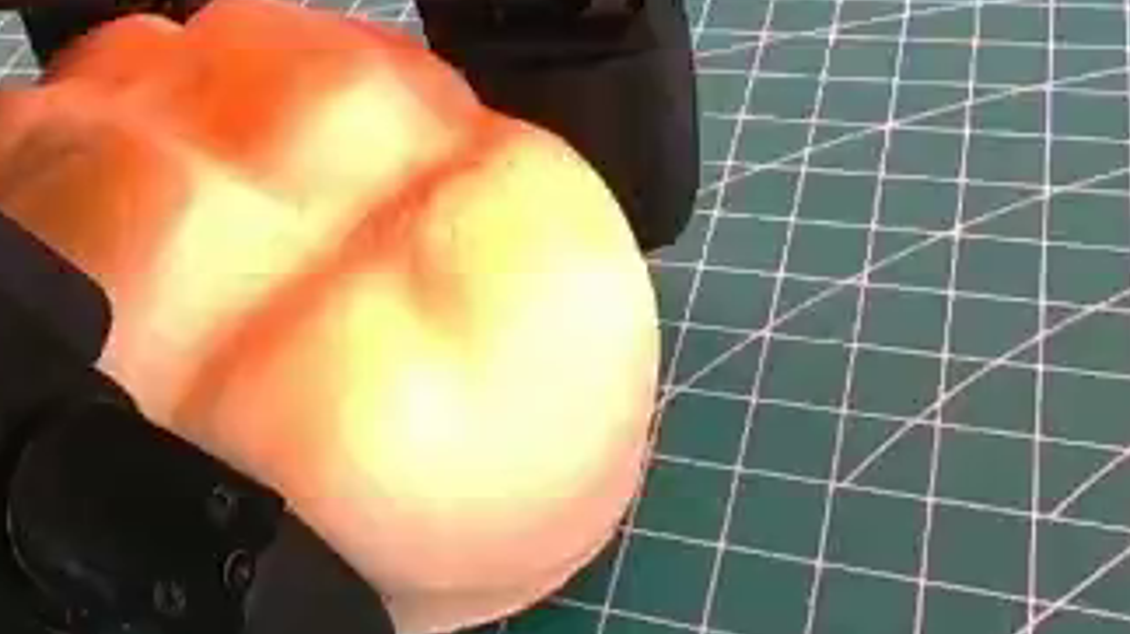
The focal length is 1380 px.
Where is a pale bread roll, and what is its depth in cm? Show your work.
Position in the image: (365, 320)
Edges: (86, 39), (626, 517)
Size in pixels = √((626 - 86)² + (517 - 39)²) = 721 px
Real size ≈ 7.1 cm
Distance = focal length × real size / size in pixels = 1380 × 7.1 / 721 = 13.6 cm
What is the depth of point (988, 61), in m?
0.188
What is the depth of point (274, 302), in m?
0.124
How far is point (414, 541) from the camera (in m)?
0.121
